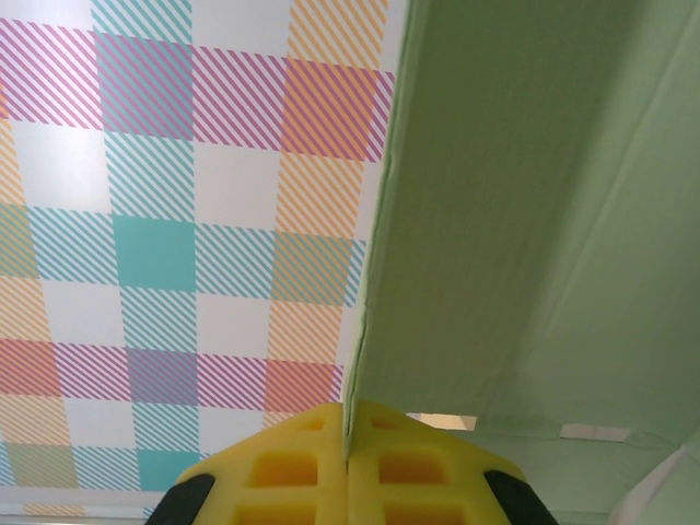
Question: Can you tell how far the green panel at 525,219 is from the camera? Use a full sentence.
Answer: Along the camera's viewing axis, the green panel at 525,219 is 80 millimetres out.

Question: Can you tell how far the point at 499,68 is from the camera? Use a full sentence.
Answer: Along the camera's viewing axis, the point at 499,68 is 68 millimetres out.

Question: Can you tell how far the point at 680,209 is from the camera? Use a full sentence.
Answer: Along the camera's viewing axis, the point at 680,209 is 81 millimetres out.

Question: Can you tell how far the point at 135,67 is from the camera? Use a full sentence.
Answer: Along the camera's viewing axis, the point at 135,67 is 400 millimetres out.

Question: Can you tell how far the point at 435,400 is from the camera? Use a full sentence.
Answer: Along the camera's viewing axis, the point at 435,400 is 101 millimetres out.

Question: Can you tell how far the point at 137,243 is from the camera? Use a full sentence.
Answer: Along the camera's viewing axis, the point at 137,243 is 472 millimetres out.

